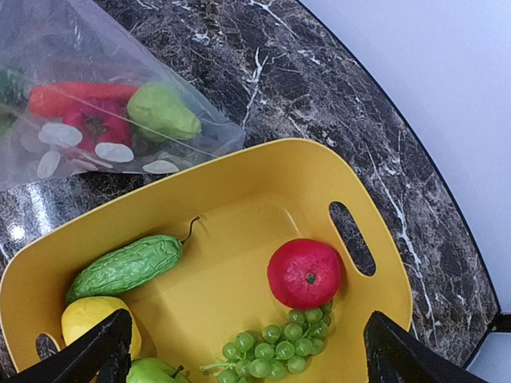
What's the minimum gripper opening that fits around the red apple at (304, 274)? [cm] Digits only.
7.2

The bumpy green cucumber at (124, 266) or the lemon at (89, 317): which one is farther away from the camera?
bumpy green cucumber

So how far away from us is the green apple at (152, 372) in this picture? [cm] Digits only.
19.2

How far away does the red apple at (304, 274) sit from the point where this was shot? [cm] Digits only.
23.5

